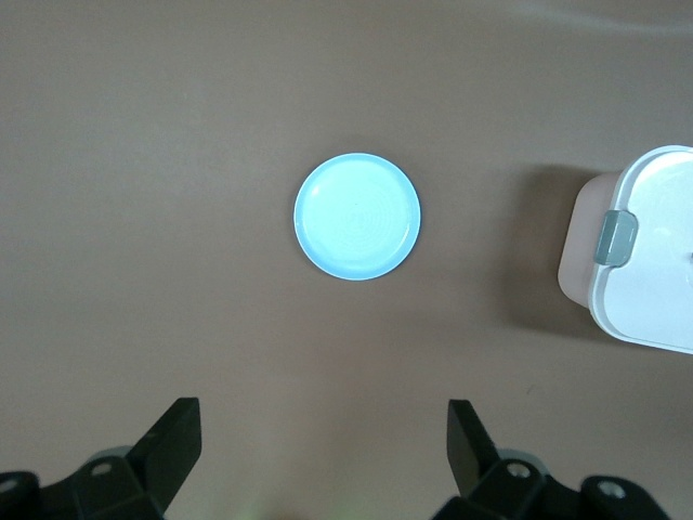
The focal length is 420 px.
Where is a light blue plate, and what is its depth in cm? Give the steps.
Position in the image: (357, 217)
Edge pixels: (293, 216), (420, 216)
Size in the image = 420 - 293 = 127 px
True size ≈ 18.7 cm
Distance from the camera = focal length × true size / size in the image = 420 × 18.7 / 127 = 61.8 cm
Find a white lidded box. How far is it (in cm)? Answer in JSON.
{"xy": [650, 250], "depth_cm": 49.2}
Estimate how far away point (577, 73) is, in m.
0.610
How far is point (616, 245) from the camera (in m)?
0.488
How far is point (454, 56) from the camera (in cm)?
60.5
